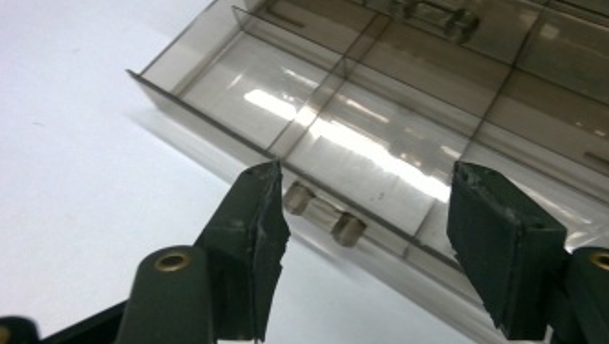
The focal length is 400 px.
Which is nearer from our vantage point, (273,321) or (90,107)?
(273,321)

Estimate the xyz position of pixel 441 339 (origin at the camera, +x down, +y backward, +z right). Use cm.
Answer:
(6.3, -14.6, 5.2)

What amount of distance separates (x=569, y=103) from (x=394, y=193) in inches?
3.88

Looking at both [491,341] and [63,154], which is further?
[63,154]

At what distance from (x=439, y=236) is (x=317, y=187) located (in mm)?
56

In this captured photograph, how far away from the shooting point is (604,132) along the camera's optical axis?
0.173m

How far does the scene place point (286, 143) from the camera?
0.196m

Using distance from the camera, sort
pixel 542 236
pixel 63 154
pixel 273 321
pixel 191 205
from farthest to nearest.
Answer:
pixel 63 154 > pixel 191 205 > pixel 273 321 > pixel 542 236

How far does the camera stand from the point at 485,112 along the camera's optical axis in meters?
0.187

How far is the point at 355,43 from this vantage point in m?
0.218

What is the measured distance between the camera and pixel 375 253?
0.541 ft

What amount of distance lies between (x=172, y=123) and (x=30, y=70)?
10.5 cm

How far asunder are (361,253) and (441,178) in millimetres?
50

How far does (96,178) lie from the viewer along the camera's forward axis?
0.664ft

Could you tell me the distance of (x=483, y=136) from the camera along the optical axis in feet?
0.596

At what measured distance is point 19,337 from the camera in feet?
0.186

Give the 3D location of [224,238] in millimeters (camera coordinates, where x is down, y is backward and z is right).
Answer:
(11, -67, -13)

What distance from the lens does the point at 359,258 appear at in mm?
165

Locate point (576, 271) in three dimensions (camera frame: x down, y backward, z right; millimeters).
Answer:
(16, -61, 44)

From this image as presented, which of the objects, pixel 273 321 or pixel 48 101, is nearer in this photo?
pixel 273 321

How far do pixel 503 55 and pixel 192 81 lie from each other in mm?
158

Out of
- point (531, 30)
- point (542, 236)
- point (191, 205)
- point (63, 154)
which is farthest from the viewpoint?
point (63, 154)

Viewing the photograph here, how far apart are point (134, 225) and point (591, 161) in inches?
8.21
